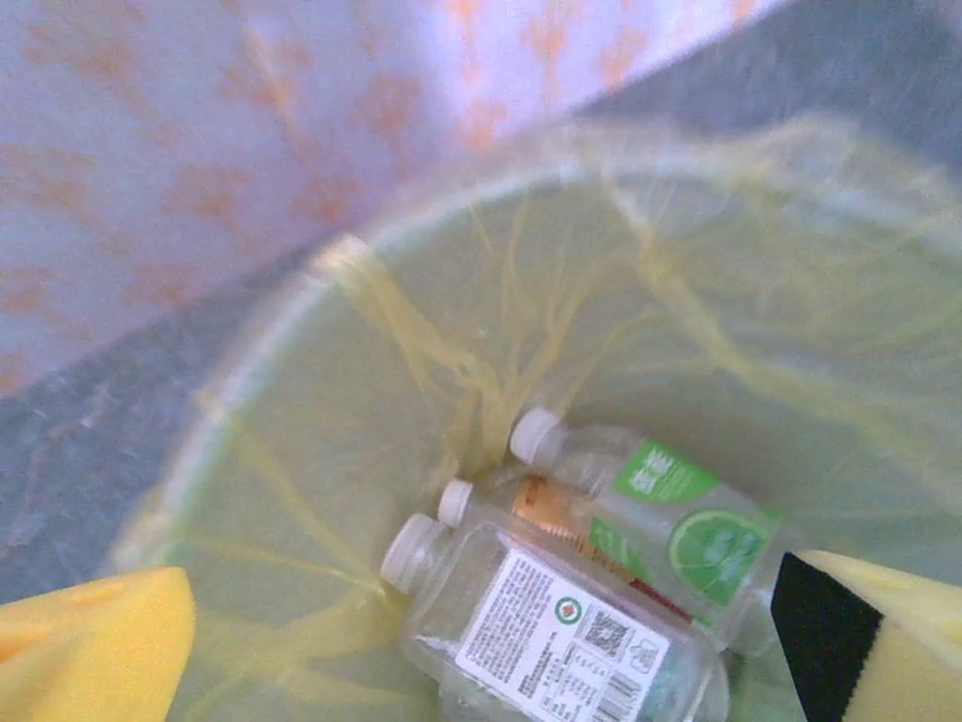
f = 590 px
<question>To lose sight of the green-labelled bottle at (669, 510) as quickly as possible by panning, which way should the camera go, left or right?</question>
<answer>left</answer>
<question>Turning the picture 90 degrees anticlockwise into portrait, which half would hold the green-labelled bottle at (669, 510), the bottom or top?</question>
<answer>top</answer>
